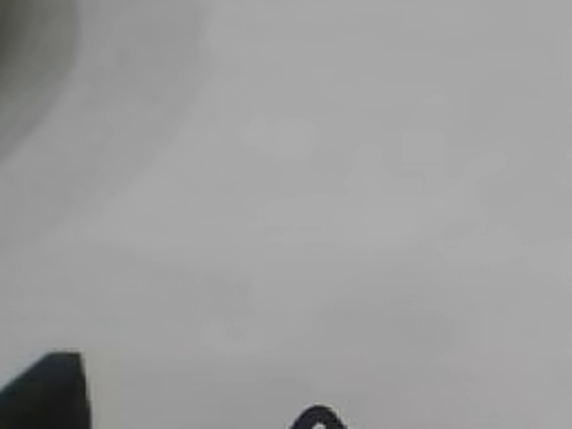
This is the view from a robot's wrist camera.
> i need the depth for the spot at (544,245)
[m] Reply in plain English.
The spot at (544,245) is at a depth of 0.413 m.
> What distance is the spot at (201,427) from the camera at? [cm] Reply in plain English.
The z-distance from the camera to the spot at (201,427) is 37.7 cm.
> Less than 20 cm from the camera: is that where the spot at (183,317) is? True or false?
False.
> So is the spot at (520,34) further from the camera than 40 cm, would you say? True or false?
True.
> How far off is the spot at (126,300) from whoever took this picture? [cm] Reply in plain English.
In camera coordinates, the spot at (126,300) has a depth of 41.0 cm.
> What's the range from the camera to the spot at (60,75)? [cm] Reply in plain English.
Relative to the camera, the spot at (60,75) sits at a depth of 48.0 cm.
